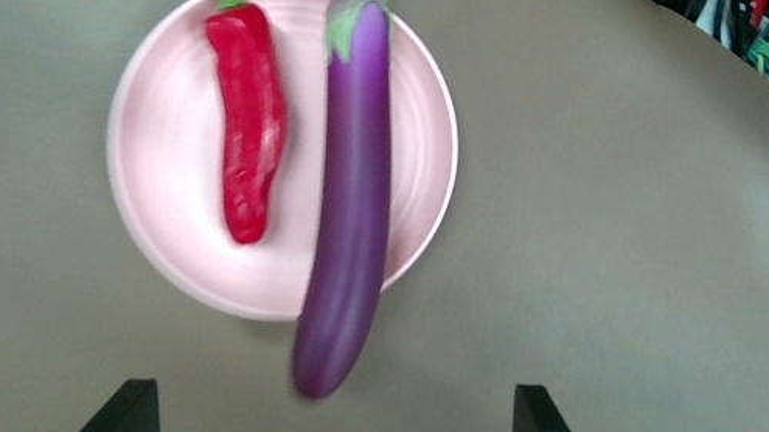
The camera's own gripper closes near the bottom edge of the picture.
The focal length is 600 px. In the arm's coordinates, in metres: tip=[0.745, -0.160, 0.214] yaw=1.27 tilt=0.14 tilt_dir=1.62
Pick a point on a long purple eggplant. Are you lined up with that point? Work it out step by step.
Long purple eggplant: pixel (350, 252)
Going straight down, the gripper lands at: (317, 300)
Gap right in the picture ~ 0.017 m
Gap up in the picture ~ 0.025 m
Picture right, in the arm's axes = (cos(yaw), sin(yaw)) = (cos(1.27), sin(1.27)) = (0.296, 0.955)
Picture up, in the arm's axes = (-sin(yaw), cos(yaw)) = (-0.955, 0.296)
Move = gap right * picture right + gap up * picture up = 0.017 * (0.296, 0.955) + 0.025 * (-0.955, 0.296) = (-0.019, 0.024) m
New position = tip + move = (0.745, -0.160) + (-0.019, 0.024) = (0.726, -0.136) m
Length of the move = sqrt((-0.019)**2 + 0.024**2) = 0.031 m
Lined up (within 0.02 m)? 0.031 >= 0.02, so no
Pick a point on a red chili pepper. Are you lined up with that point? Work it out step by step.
Red chili pepper: pixel (236, 31)
Going straight down, the gripper lands at: (317, 300)
Gap right in the picture ~ -0.039 m
Gap up in the picture ~ 0.142 m
Picture right, in the arm's axes = (cos(yaw), sin(yaw)) = (cos(1.27), sin(1.27)) = (0.296, 0.955)
Picture up, in the arm's axes = (-sin(yaw), cos(yaw)) = (-0.955, 0.296)
Move = gap right * picture right + gap up * picture up = -0.039 * (0.296, 0.955) + 0.142 * (-0.955, 0.296) = (-0.147, 0.005) m
New position = tip + move = (0.745, -0.160) + (-0.147, 0.005) = (0.598, -0.155) m
Length of the move = sqrt((-0.147)**2 + 0.005**2) = 0.147 m
Lined up (within 0.02 m)? 0.147 >= 0.02, so no
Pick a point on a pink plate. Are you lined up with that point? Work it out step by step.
Pink plate: pixel (168, 120)
Going straight down, the gripper lands at: (317, 300)
Gap right in the picture ~ -0.083 m
Gap up in the picture ~ 0.099 m
Picture right, in the arm's axes = (cos(yaw), sin(yaw)) = (cos(1.27), sin(1.27)) = (0.296, 0.955)
Picture up, in the arm's axes = (-sin(yaw), cos(yaw)) = (-0.955, 0.296)
Move = gap right * picture right + gap up * picture up = -0.083 * (0.296, 0.955) + 0.099 * (-0.955, 0.296) = (-0.119, -0.050) m
New position = tip + move = (0.745, -0.160) + (-0.119, -0.050) = (0.626, -0.210) m
Length of the move = sqrt((-0.119)**2 + (-0.050)**2) = 0.129 m
Lined up (within 0.02 m)? 0.129 >= 0.02, so no
